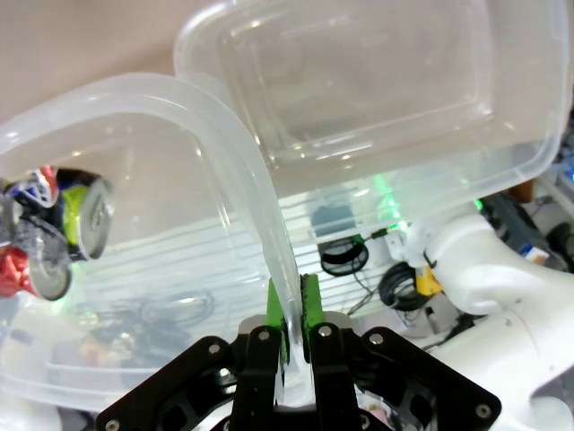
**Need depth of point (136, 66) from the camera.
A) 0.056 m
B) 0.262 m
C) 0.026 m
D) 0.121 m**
B

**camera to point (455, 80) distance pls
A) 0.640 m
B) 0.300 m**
B

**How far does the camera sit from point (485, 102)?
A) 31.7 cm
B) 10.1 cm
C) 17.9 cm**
A

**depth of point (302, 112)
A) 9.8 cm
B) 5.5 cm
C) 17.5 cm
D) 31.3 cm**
D

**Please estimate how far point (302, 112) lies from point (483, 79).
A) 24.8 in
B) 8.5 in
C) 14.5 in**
B

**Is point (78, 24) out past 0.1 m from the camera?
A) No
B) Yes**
B

